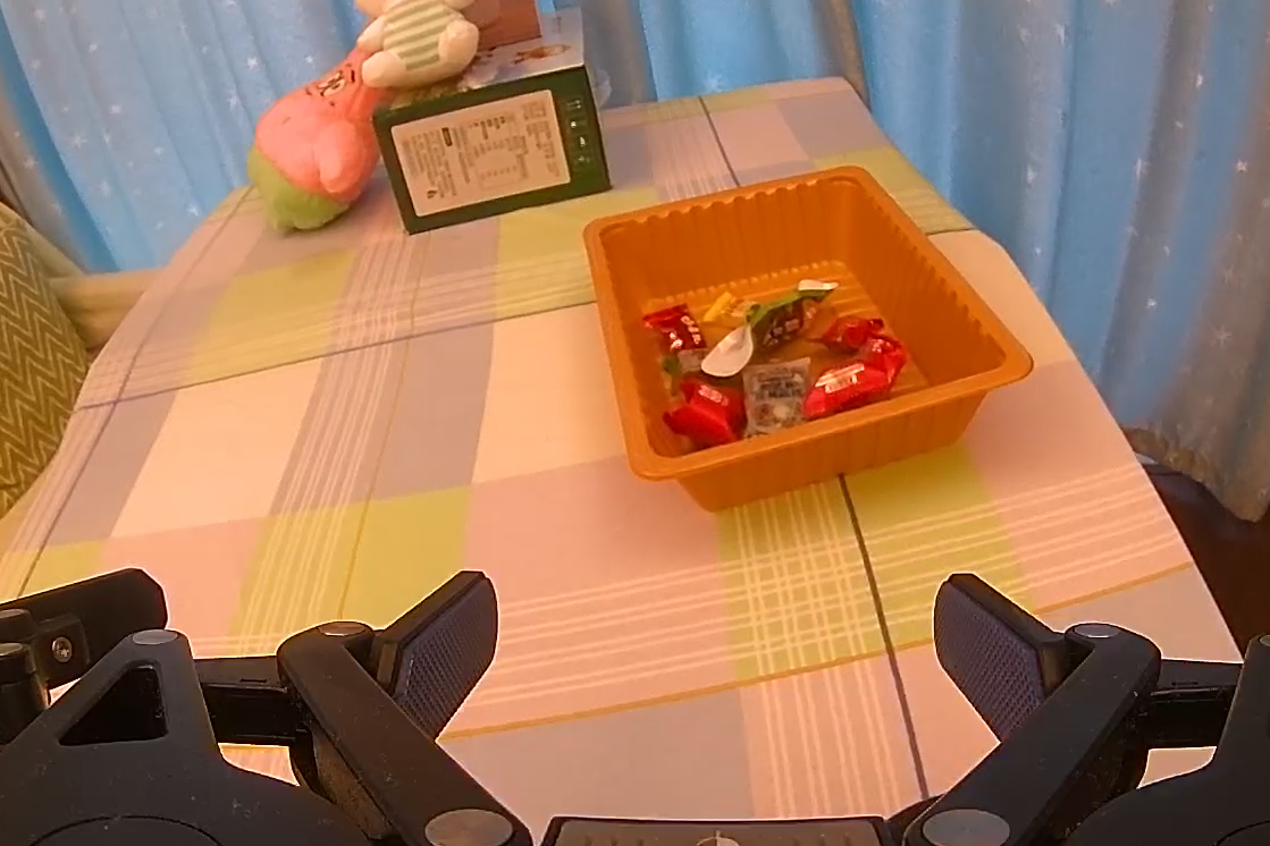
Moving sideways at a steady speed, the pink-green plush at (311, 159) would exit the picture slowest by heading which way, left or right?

right

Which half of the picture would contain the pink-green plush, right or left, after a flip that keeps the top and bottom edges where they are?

right

